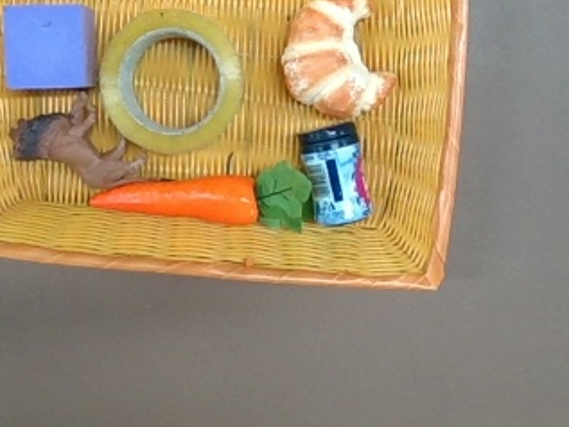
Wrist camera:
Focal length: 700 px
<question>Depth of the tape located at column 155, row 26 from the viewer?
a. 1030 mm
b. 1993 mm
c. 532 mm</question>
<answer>c</answer>
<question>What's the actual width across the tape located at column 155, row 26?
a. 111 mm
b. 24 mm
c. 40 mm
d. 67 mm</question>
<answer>a</answer>
